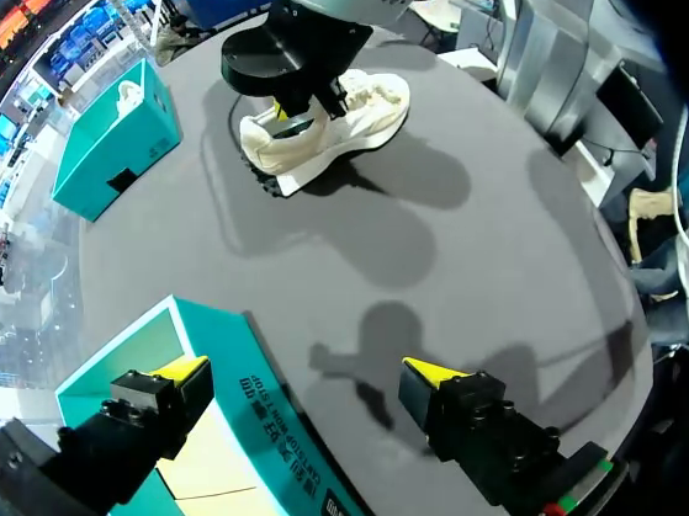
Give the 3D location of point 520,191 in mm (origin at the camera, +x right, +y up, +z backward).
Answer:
(280, 106, -334)

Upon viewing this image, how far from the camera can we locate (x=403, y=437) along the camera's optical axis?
0.25 m

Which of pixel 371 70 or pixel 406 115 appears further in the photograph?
pixel 371 70

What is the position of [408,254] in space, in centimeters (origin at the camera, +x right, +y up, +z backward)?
(8.0, 0.5, -31.8)

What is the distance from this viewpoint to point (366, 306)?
0.995 ft

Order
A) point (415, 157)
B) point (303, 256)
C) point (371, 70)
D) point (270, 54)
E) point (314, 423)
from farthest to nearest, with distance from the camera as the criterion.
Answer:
point (371, 70) > point (415, 157) > point (303, 256) > point (314, 423) > point (270, 54)

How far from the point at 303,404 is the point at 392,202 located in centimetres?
28.0

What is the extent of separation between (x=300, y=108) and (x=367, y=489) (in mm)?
465

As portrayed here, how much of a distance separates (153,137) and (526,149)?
70.3cm

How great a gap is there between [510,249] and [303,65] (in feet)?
1.07

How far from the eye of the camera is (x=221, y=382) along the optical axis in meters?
0.17

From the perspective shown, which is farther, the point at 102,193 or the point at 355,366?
the point at 102,193

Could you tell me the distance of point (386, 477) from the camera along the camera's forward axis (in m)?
0.23

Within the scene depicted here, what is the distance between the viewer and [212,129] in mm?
425

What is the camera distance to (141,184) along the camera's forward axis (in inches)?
15.95

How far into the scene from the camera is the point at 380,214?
1.106 feet

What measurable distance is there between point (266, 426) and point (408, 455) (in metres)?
0.18

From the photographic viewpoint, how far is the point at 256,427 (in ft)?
0.57

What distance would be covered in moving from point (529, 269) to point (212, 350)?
39.1 centimetres

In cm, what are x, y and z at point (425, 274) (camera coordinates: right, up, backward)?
(10.0, -1.9, -30.9)

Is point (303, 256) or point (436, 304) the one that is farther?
point (303, 256)

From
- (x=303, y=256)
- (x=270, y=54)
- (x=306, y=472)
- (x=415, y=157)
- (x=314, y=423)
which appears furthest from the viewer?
(x=415, y=157)

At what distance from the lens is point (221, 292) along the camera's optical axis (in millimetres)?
321
